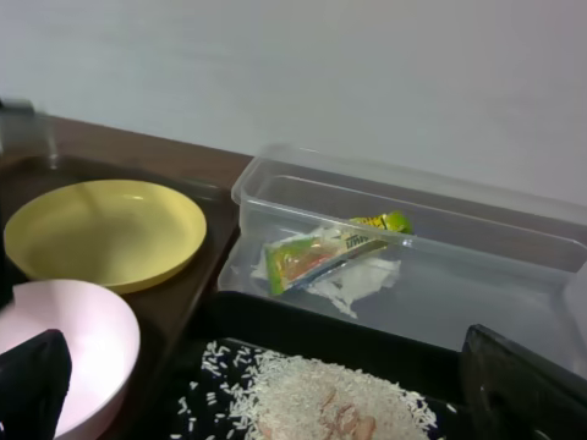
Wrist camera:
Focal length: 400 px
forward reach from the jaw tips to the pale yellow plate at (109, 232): 28.7cm
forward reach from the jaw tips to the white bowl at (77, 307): 14.8cm
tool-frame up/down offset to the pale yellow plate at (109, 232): down: 10.9cm
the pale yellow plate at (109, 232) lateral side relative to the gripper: left
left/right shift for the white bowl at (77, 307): left: 12.4cm
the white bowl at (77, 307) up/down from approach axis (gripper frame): down: 9.7cm
